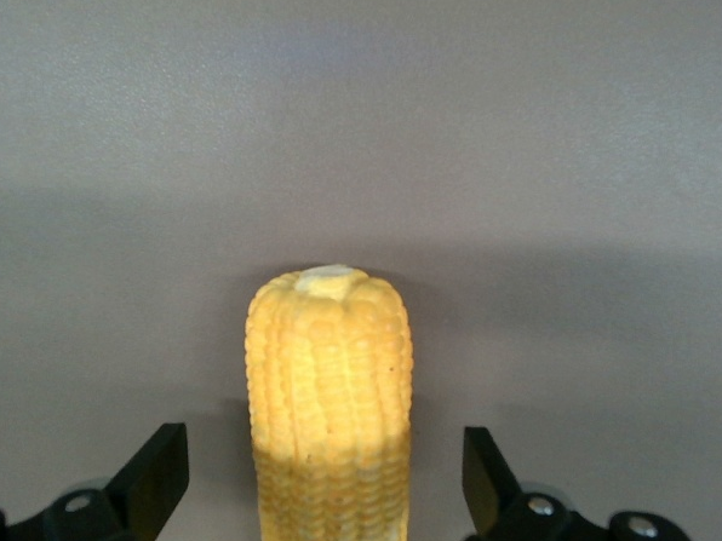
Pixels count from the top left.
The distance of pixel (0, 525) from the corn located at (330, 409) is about 7.6 centimetres.
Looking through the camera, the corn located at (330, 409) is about 12.7 centimetres away.
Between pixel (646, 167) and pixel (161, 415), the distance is 19.0 centimetres.
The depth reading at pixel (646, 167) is 15.3 centimetres.
